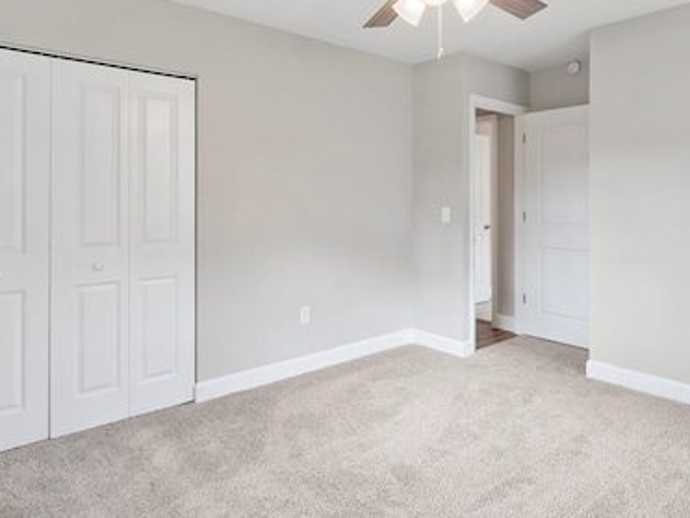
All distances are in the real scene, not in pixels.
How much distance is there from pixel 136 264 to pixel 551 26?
3027mm

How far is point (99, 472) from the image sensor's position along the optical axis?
8.32 ft

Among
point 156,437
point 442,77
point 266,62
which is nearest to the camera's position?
point 156,437

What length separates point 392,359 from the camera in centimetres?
407

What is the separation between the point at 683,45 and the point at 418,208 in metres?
2.22

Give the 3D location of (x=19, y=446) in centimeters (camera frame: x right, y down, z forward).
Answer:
(-160, 91, 277)

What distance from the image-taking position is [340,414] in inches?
122

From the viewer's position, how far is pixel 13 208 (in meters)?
2.64

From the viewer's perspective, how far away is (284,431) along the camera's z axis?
2.90m

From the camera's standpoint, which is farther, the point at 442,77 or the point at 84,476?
the point at 442,77

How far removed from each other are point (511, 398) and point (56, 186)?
2849mm

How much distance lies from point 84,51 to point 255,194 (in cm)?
127

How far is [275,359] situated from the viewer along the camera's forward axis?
3684 mm

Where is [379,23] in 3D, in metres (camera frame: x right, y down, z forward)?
(0.16, -1.12, 2.35)

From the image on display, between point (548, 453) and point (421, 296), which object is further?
point (421, 296)

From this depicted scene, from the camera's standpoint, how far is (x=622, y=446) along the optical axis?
103 inches

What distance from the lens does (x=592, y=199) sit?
11.3 ft

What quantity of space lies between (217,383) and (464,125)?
2591 mm

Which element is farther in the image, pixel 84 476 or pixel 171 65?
pixel 171 65

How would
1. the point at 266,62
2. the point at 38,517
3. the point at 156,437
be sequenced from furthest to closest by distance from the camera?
1. the point at 266,62
2. the point at 156,437
3. the point at 38,517

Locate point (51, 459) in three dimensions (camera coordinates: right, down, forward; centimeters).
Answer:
(-138, 93, 266)

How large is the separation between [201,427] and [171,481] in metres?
0.54

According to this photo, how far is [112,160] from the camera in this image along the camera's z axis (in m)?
2.89
